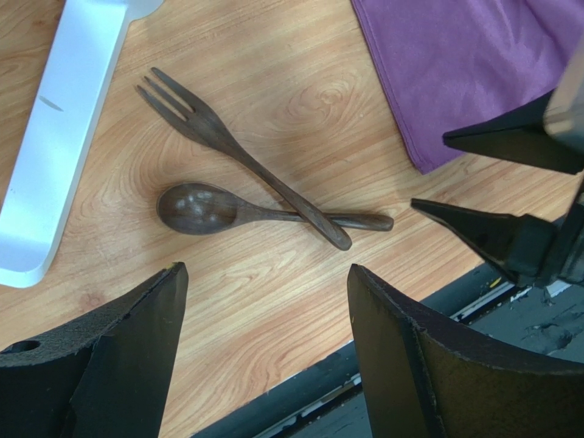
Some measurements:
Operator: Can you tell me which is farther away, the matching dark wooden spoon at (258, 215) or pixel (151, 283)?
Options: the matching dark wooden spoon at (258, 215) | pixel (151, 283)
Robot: the matching dark wooden spoon at (258, 215)
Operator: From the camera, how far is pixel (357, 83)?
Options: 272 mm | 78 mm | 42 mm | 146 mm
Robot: 272 mm
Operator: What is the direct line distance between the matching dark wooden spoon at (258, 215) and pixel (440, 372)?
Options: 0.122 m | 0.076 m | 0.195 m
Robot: 0.195 m
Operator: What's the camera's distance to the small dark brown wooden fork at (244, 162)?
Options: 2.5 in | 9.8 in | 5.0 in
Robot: 9.8 in
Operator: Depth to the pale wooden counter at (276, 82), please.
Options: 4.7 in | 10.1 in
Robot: 10.1 in
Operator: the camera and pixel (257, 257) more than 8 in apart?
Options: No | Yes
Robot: Yes
